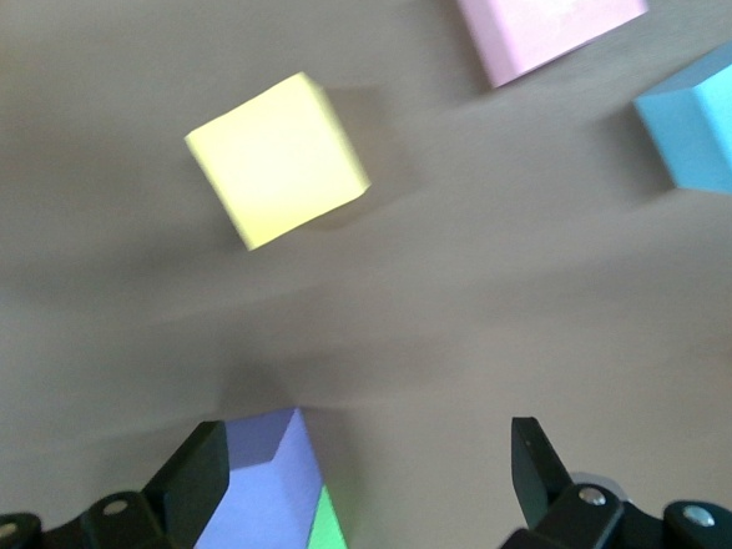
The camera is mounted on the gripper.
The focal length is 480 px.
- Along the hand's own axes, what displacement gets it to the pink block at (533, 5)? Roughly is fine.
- Right by 69 millimeters; up by 162 millimeters; forward by 66 millimeters
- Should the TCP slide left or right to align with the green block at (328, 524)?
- Left
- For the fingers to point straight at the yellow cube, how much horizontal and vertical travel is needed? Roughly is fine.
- Left by 46 millimeters; up by 94 millimeters
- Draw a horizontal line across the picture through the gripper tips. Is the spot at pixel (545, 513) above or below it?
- Below
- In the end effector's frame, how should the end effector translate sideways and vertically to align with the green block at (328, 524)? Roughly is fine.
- Left by 36 millimeters; down by 138 millimeters
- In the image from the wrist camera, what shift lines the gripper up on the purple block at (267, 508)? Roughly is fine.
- Left by 61 millimeters; down by 89 millimeters
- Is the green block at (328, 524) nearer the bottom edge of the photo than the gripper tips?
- Yes
